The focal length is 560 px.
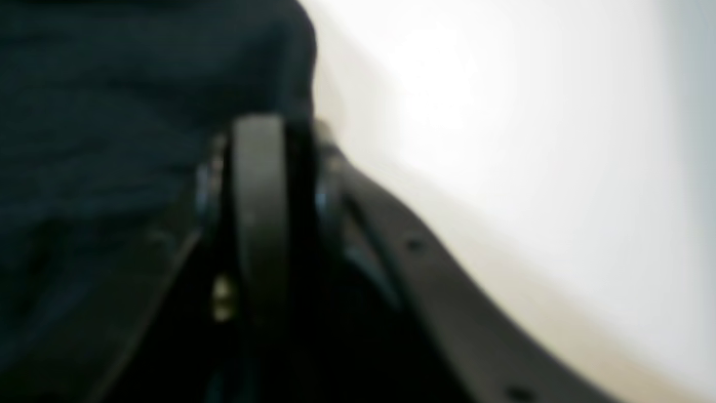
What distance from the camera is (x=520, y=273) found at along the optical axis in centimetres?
11.5

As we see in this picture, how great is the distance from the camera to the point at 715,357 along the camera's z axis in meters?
0.116

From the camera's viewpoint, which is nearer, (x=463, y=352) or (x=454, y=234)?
(x=463, y=352)

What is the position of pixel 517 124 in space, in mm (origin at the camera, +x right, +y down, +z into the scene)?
(33, -16, 123)

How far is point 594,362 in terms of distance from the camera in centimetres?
11.3

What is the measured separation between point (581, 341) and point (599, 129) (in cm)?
4.5

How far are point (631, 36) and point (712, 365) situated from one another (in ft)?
0.230

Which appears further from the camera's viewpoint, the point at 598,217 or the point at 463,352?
the point at 598,217

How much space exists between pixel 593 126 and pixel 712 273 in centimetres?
3.7

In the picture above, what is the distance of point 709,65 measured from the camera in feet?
0.435

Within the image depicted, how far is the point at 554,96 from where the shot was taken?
12.6 cm

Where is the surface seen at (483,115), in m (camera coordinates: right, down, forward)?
(0.026, -0.018, 0.123)

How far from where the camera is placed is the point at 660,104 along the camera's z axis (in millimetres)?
129

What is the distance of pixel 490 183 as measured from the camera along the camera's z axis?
120 mm

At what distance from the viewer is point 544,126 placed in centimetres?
12.4

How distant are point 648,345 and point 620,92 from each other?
0.173 ft

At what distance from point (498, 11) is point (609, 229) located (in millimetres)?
53

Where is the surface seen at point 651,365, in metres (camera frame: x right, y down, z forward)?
(0.055, 0.031, 0.114)

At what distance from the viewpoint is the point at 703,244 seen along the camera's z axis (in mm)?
122
